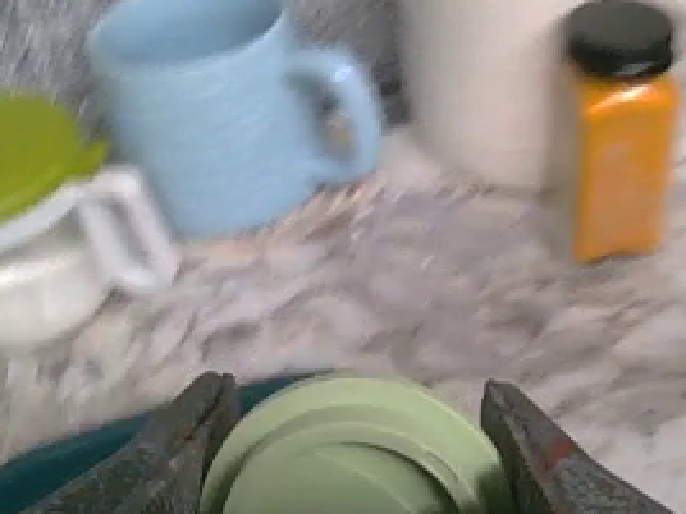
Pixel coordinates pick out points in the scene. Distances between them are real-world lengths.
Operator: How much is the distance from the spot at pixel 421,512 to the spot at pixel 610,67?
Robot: Around 293mm, point to point.
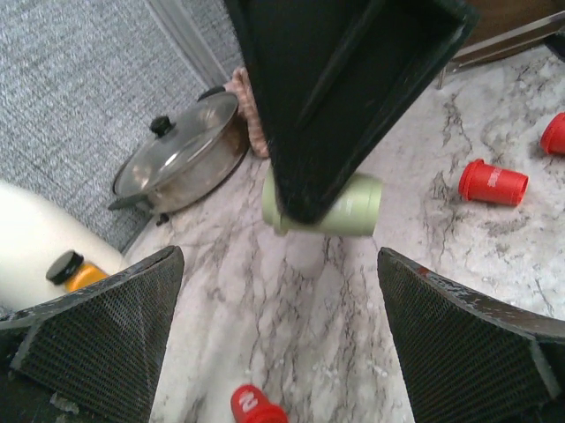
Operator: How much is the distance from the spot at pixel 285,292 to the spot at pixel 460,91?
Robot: Around 323mm, point to point.
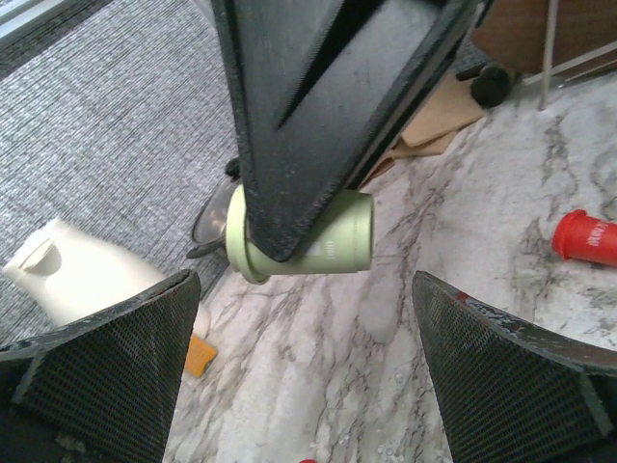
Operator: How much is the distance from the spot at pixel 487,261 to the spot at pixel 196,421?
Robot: Around 356mm, point to point.
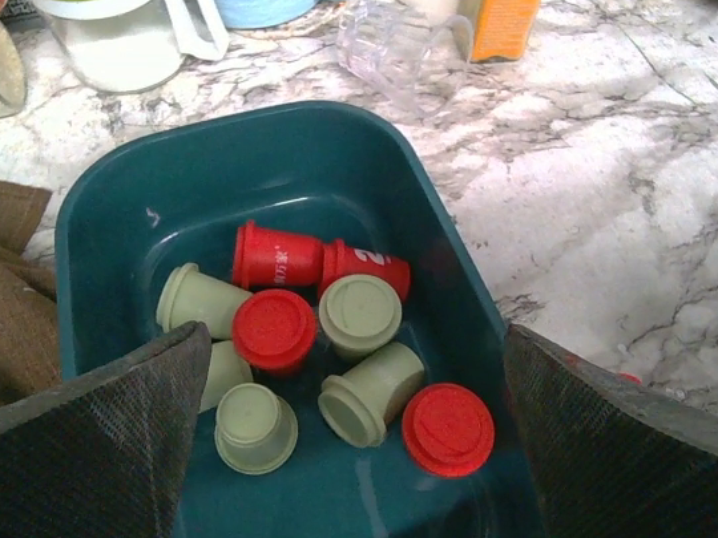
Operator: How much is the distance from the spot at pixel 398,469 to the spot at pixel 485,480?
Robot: Around 39mm, point to point.
